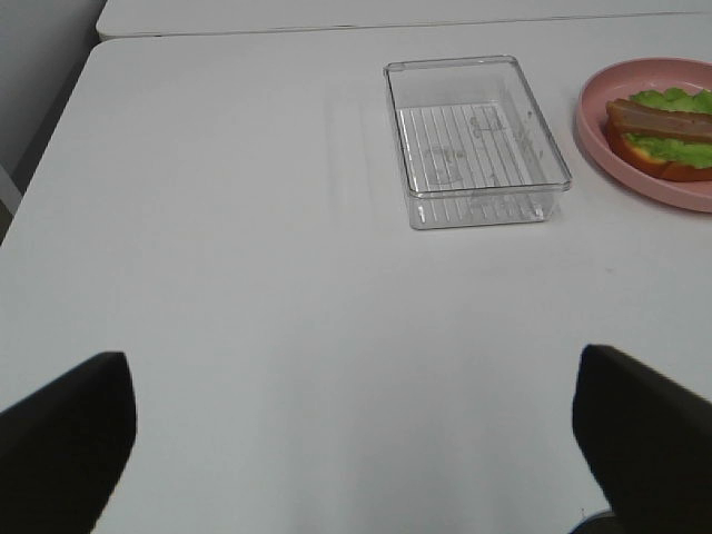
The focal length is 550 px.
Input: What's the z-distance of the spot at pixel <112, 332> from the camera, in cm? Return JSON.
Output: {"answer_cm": 40.7}
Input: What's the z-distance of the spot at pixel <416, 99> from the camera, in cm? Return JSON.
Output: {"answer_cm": 58.1}
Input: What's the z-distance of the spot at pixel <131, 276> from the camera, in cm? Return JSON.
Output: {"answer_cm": 44.1}
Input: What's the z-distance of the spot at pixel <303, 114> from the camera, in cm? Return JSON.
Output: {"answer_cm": 57.9}
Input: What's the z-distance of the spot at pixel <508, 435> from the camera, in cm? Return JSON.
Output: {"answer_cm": 35.3}
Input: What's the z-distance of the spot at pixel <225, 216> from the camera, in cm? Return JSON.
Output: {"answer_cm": 48.3}
